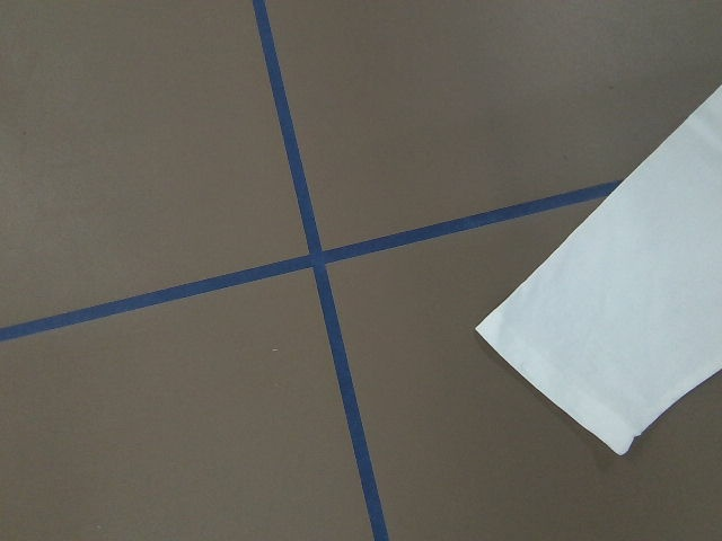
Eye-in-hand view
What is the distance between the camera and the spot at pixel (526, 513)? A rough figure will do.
36 cm.
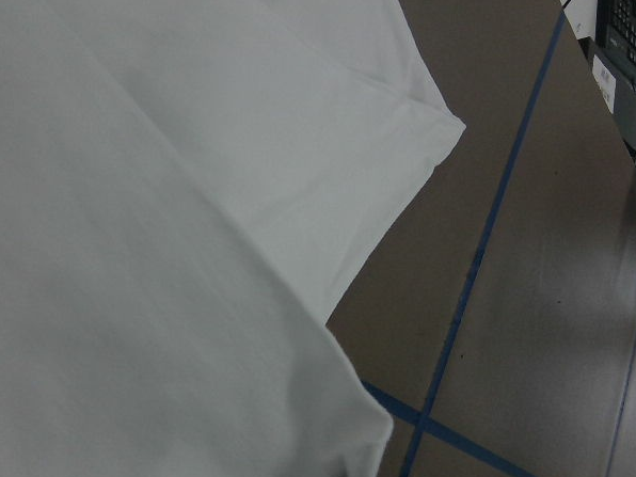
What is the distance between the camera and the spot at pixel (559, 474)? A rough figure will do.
50 cm.
